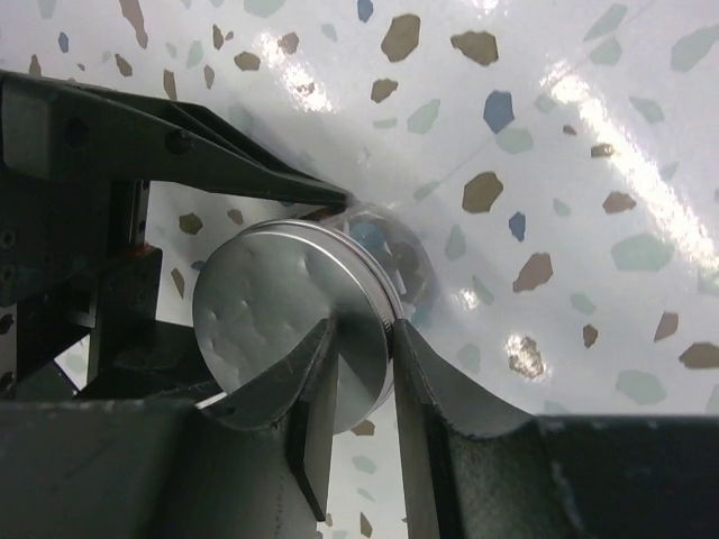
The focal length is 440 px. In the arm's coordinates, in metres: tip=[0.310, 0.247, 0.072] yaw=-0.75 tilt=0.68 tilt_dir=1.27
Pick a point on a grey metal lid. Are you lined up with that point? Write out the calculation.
Grey metal lid: at (283, 274)
Spot straight below the gripper: (364, 329)
Offset right in the image ~ -0.028 m
Offset up in the image ~ 0.017 m
Image right, in the arm's axes = (cos(yaw), sin(yaw)) = (cos(-0.75), sin(-0.75)) = (0.732, -0.682)
Image up, in the arm's axes = (-sin(yaw), cos(yaw)) = (0.682, 0.732)
Move = offset right * image right + offset up * image up = -0.028 * (0.732, -0.682) + 0.017 * (0.682, 0.732) = (-0.009, 0.032) m
New position = tip + move = (0.310, 0.247) + (-0.009, 0.032) = (0.301, 0.279) m
Length of the move = sqrt((-0.009)**2 + 0.032**2) = 0.033 m
Lined up (within 0.02 m)? 0.033 >= 0.02, so no
